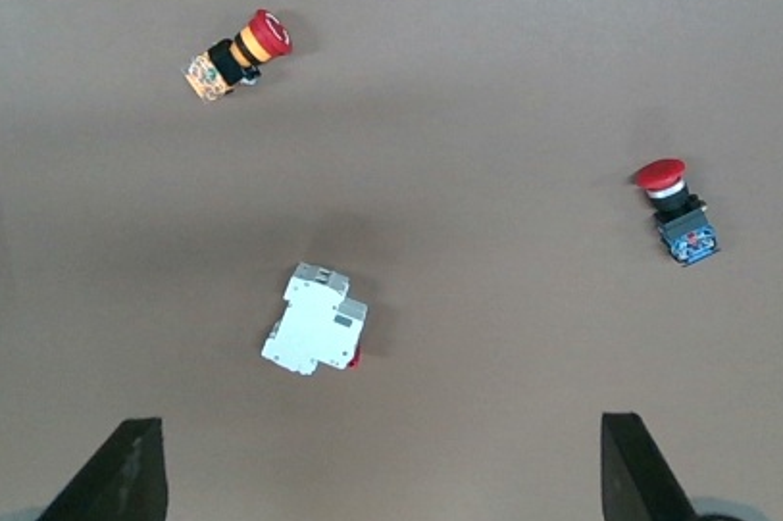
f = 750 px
(1) On which side, left or right, of the fingers is the white breaker located at x=318, y=329?
Solution: left
(2) i need the depth for the white breaker located at x=318, y=329
(Unit: cm) A rough figure will do.
Solution: approx. 58 centimeters
